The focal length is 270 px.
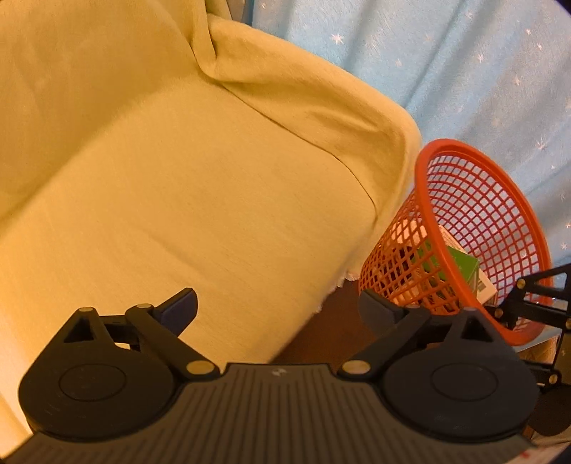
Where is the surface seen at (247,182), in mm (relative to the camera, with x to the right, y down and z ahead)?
(-58, -84, 491)

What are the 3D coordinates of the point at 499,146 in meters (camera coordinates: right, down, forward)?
(0.447, -0.164, 0.387)

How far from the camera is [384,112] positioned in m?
0.41

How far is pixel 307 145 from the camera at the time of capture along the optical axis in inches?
21.42

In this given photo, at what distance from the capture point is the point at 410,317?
0.08 meters

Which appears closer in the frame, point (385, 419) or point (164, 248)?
point (385, 419)

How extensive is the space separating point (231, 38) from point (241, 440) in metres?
0.62

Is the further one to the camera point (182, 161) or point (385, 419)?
point (182, 161)

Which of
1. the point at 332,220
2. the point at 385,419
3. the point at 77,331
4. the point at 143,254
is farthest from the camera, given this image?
the point at 332,220

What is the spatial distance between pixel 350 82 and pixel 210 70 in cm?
34.0

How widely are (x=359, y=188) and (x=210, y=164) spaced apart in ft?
0.98

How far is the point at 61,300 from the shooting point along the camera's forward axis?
1.086 feet

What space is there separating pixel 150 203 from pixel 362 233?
40.4 cm

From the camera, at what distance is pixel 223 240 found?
0.44m

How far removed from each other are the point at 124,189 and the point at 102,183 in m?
0.06

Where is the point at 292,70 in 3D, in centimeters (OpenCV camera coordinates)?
(2.5, -29.7, 44.4)

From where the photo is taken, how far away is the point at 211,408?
4.7cm

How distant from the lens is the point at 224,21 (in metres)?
0.47

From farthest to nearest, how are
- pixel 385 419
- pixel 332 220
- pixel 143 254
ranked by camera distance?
pixel 332 220
pixel 143 254
pixel 385 419

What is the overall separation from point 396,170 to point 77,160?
0.65 m

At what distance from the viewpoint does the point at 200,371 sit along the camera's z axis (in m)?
0.06

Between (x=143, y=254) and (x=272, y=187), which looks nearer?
(x=143, y=254)

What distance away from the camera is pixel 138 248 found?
40.3cm
